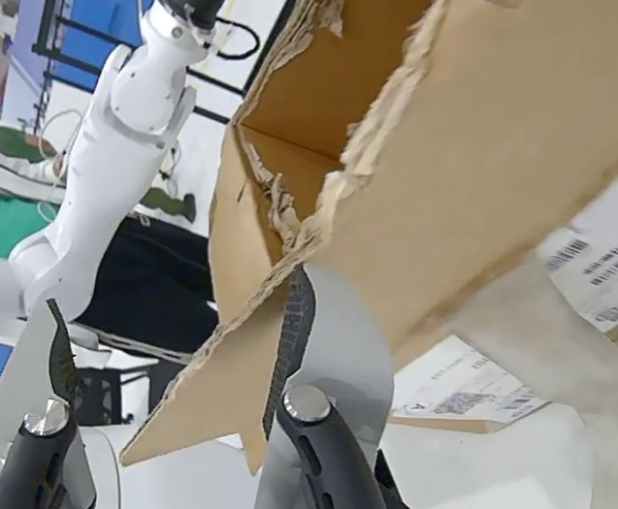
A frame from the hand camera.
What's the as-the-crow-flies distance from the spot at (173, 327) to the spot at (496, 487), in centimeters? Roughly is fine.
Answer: 77 cm
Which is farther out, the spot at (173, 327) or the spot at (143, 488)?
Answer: the spot at (173, 327)
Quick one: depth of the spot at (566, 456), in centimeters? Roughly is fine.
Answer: 31 cm
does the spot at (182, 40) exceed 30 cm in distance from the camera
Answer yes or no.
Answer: yes
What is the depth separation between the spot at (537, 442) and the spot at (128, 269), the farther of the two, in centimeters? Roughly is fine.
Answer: 61 cm
